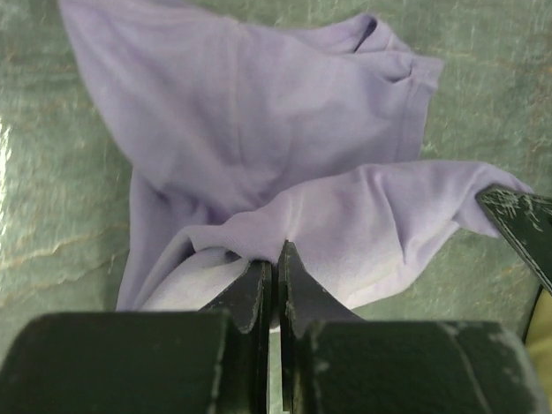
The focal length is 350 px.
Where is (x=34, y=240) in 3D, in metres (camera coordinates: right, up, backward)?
(-0.141, -0.020, -0.202)

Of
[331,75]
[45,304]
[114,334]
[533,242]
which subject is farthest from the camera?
[331,75]

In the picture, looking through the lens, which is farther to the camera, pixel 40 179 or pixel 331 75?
pixel 331 75

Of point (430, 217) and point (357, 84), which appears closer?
point (430, 217)

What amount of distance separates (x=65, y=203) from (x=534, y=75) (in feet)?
1.62

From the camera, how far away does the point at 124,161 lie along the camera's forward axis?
0.705ft

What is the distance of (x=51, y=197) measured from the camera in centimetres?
20.1

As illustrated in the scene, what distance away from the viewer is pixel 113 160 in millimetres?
212

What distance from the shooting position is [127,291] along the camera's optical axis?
228mm

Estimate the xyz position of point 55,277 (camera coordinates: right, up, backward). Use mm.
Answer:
(-136, -43, -212)

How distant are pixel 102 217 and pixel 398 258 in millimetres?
182

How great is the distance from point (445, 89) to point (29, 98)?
1.108 feet

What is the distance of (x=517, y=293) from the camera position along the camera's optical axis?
513 millimetres

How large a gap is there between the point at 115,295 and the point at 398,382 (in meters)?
0.24

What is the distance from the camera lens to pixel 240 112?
23.5 cm

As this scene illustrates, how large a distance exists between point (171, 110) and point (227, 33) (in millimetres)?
60

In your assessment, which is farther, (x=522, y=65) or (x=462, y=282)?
(x=462, y=282)

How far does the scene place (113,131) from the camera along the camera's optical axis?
0.20 meters

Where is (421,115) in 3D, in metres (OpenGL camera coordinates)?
(0.133, 0.084, -0.312)

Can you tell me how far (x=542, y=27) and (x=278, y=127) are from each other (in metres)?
0.36

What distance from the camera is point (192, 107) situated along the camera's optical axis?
0.22m

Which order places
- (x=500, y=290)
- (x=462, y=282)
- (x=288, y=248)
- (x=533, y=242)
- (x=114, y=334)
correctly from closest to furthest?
(x=114, y=334) < (x=288, y=248) < (x=533, y=242) < (x=462, y=282) < (x=500, y=290)

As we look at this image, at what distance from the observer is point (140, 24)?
0.635 feet
